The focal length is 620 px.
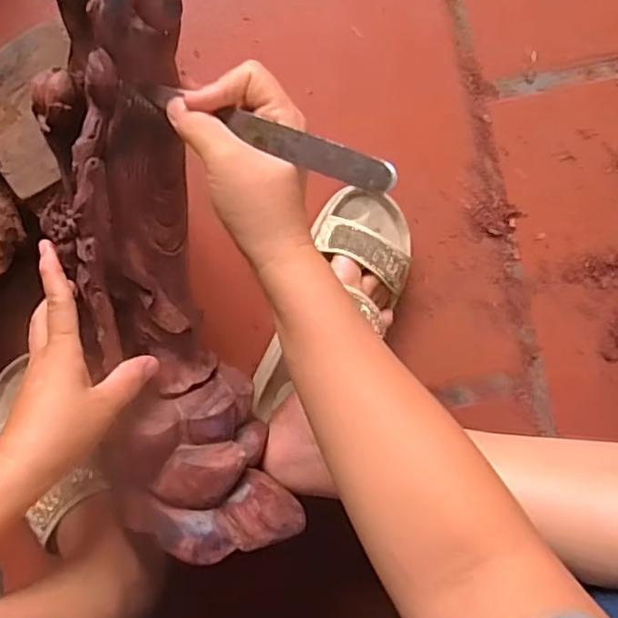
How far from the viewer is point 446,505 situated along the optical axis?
0.326m

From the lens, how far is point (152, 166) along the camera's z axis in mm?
387

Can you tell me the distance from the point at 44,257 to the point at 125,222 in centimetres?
6.0

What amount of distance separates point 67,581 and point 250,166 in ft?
0.936

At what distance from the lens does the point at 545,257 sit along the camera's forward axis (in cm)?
59.3

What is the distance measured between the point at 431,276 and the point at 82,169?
0.336 metres

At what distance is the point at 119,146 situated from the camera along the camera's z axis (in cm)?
37.1

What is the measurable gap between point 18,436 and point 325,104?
0.376 meters

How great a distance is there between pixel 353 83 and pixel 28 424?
1.295ft

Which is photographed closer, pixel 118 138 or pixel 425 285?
pixel 118 138

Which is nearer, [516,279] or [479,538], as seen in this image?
[479,538]

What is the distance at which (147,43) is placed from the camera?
365 millimetres

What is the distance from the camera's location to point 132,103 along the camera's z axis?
0.360m

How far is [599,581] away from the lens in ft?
1.422

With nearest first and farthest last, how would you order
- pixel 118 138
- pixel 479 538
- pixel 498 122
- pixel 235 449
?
pixel 479 538 < pixel 118 138 < pixel 235 449 < pixel 498 122

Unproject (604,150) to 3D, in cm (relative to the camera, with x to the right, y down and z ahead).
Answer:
(27.1, -14.8, 58.8)

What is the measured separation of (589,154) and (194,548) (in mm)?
477

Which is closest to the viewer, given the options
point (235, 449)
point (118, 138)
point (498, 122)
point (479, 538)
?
point (479, 538)

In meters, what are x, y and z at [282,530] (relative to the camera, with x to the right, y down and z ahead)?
(-0.019, 0.150, 0.441)

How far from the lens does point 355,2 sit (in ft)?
1.790

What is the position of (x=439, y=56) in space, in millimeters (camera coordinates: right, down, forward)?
(119, -231, 562)

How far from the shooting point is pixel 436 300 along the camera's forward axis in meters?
0.581

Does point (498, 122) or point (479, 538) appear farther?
point (498, 122)
